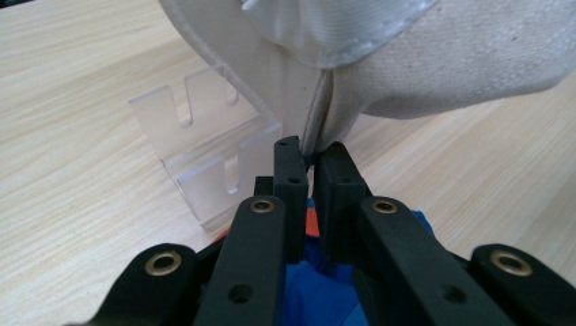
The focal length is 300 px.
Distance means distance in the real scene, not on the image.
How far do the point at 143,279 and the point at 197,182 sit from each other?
10.2 centimetres

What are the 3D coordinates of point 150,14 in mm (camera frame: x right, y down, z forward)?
(-157, -169, 332)

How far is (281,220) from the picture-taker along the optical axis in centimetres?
7.1

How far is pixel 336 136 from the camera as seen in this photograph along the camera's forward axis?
0.107 m

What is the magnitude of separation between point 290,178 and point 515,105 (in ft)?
1.014

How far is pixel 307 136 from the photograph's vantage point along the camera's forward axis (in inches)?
4.24

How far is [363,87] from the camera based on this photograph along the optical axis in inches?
3.41

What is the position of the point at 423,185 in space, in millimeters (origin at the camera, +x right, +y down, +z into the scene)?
(107, 17, 233)

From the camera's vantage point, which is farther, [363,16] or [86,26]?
[86,26]

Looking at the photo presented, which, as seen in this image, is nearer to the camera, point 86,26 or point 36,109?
point 36,109

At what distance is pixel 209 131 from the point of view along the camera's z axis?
232mm

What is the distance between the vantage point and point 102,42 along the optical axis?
0.300m

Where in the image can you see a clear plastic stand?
[204,146]

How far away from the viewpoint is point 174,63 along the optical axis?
0.954 feet

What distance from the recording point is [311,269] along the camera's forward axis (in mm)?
158

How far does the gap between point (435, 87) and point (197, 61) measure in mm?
262
